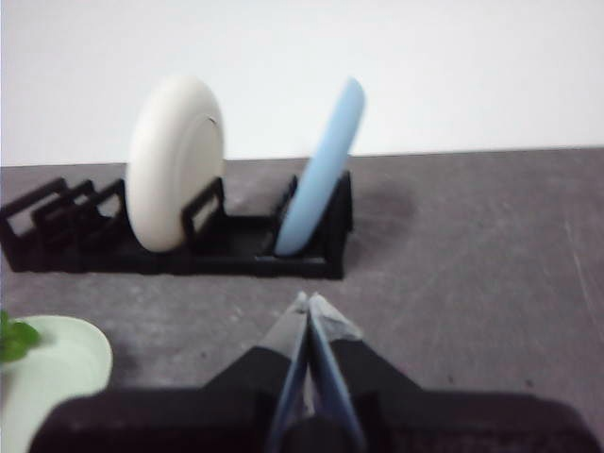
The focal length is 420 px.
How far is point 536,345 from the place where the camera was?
0.33 meters

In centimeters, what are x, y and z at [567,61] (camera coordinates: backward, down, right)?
(-66.1, -25.3, 40.0)

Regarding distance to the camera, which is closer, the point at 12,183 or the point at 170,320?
the point at 170,320

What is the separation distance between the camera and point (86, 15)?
74.9 cm

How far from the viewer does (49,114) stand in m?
0.85

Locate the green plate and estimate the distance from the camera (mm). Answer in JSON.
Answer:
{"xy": [58, 368], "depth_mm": 359}

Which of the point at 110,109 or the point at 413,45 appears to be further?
the point at 110,109

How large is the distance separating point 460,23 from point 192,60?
1.482 feet

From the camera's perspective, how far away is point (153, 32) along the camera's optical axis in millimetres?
746

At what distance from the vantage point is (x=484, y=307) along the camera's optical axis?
0.38m

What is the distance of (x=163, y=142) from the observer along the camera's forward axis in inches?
15.23

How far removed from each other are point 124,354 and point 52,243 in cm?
21.4

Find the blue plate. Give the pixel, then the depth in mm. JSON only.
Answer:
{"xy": [326, 170], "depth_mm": 359}

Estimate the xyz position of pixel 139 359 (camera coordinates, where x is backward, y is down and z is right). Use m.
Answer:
(-0.362, 0.114, -0.144)

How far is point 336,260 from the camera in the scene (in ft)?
1.41

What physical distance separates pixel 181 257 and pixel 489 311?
0.31 meters

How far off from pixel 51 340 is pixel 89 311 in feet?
0.16

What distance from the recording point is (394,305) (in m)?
0.39
